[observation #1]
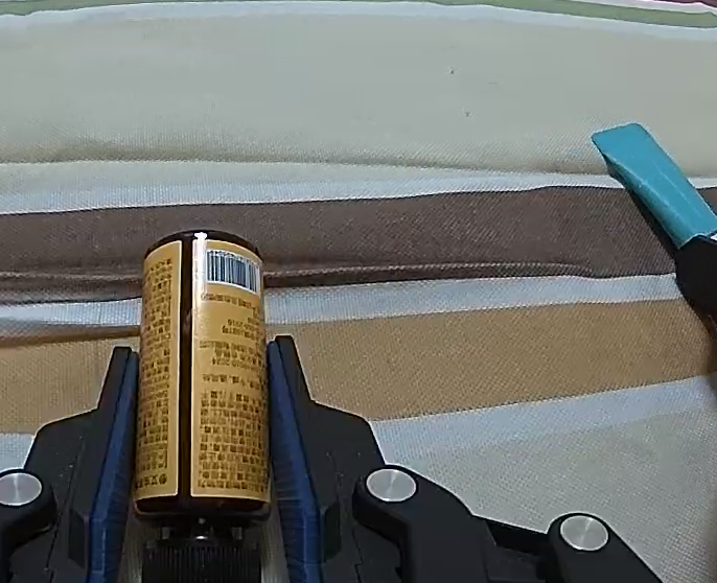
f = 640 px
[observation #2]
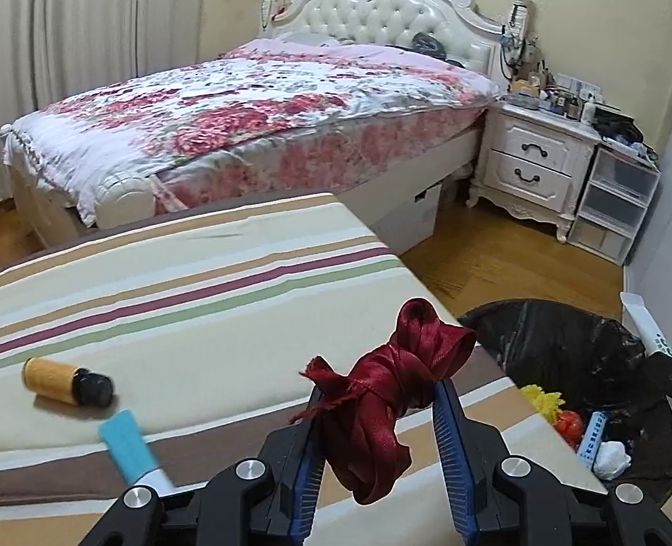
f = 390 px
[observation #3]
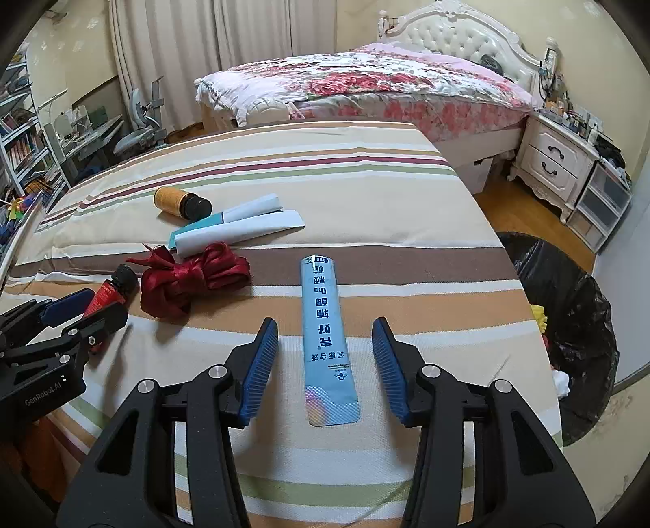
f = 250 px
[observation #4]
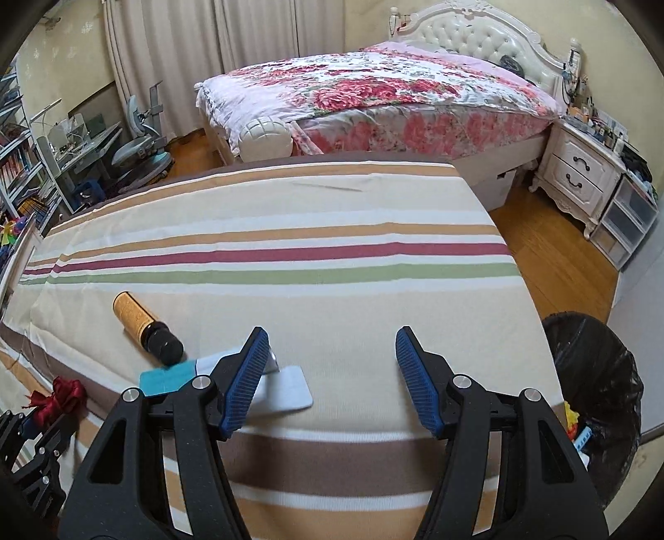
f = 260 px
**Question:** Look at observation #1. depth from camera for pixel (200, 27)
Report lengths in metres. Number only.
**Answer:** 0.188

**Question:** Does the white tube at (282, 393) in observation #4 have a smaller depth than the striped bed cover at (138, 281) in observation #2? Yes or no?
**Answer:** yes

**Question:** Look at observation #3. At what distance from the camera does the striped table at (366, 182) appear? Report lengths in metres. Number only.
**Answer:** 0.207

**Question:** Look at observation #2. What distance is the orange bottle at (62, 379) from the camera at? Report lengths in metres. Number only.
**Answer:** 0.181

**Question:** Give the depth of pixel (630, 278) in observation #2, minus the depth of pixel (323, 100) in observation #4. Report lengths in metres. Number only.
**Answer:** 0.865

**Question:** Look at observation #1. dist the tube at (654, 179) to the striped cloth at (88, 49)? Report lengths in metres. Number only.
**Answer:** 0.177

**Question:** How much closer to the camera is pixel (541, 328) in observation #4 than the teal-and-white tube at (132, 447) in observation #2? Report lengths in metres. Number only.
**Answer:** 0.044

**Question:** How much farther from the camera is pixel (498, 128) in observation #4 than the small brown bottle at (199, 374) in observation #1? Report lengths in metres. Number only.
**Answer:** 0.586

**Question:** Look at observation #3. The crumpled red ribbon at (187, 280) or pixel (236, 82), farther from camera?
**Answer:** pixel (236, 82)

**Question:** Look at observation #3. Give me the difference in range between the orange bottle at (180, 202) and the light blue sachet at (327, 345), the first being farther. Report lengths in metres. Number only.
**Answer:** 0.060

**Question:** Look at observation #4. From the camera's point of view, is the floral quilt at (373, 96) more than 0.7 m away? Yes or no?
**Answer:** no

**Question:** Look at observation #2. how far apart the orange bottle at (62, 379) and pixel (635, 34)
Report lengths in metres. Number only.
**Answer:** 2.326

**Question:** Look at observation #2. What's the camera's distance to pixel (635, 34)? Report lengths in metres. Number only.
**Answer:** 1.207

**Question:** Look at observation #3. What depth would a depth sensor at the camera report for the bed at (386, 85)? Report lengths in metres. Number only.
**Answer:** 0.566

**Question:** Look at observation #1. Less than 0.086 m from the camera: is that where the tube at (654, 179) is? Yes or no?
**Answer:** no

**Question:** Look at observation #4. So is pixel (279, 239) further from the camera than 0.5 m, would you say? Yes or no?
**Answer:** no

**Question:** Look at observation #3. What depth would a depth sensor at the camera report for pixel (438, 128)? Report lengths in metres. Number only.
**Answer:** 0.731

